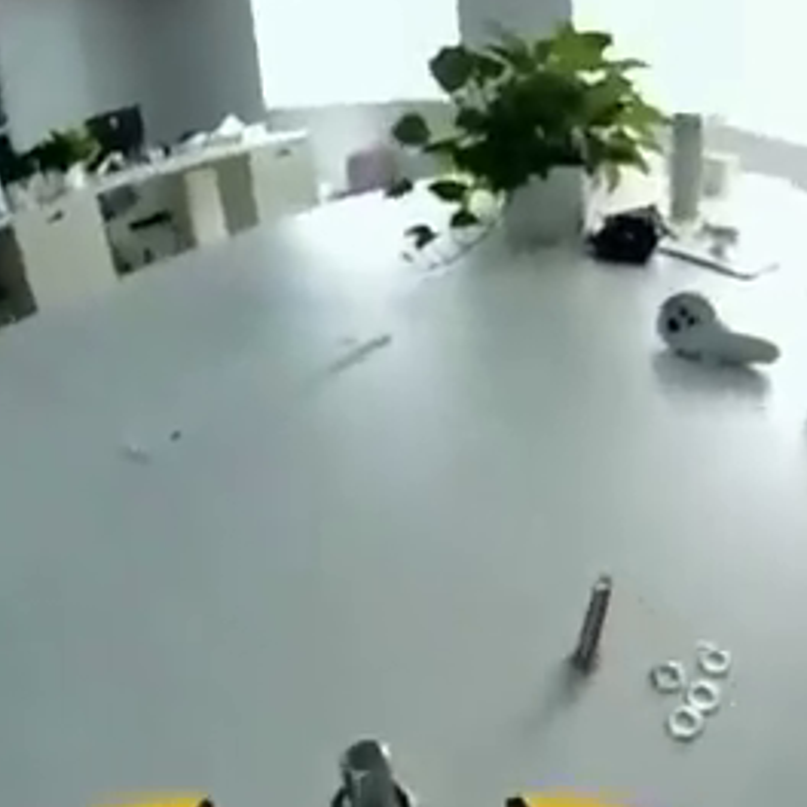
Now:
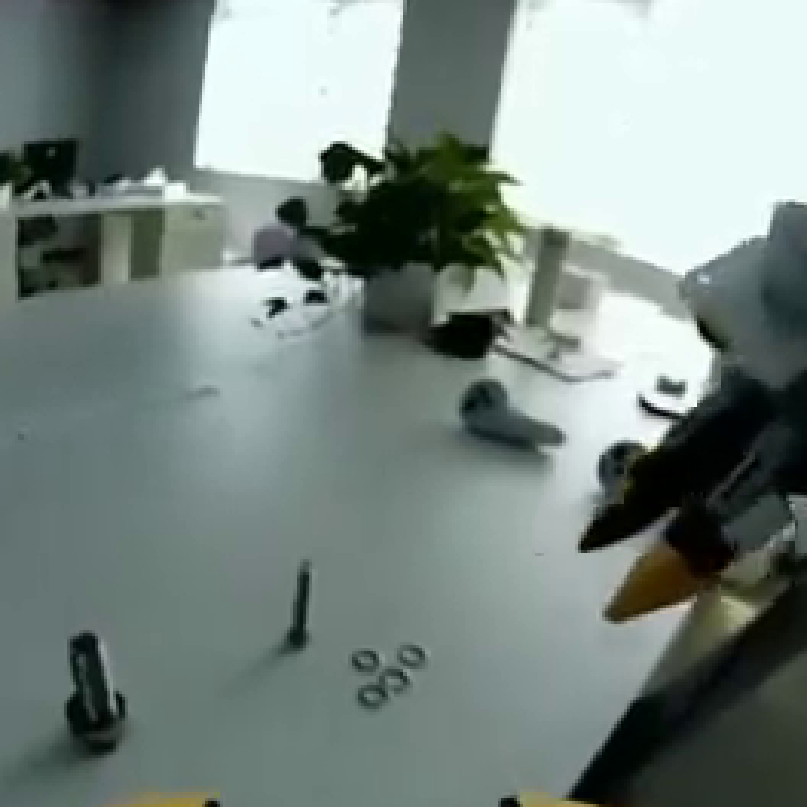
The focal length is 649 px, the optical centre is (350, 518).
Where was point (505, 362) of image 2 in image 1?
[671, 264]
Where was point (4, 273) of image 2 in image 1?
[97, 252]
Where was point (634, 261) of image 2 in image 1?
[741, 133]
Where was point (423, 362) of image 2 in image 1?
[587, 275]
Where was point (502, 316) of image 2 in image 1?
[654, 213]
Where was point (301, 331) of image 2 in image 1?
[453, 259]
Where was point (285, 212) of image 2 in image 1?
[401, 132]
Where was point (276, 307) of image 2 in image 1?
[422, 236]
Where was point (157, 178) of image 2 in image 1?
[232, 126]
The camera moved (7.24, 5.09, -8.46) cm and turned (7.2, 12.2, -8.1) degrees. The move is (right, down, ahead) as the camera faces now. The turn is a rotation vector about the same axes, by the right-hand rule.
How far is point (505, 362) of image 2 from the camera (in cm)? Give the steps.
Same point in image 1: (671, 264)
Lens distortion: too large to triangulate
Depth by eye ≈ 102.6 cm
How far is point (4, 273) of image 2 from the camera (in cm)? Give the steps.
Same point in image 1: (97, 252)
Lens distortion: too large to triangulate
Depth by eye ≈ 256.3 cm
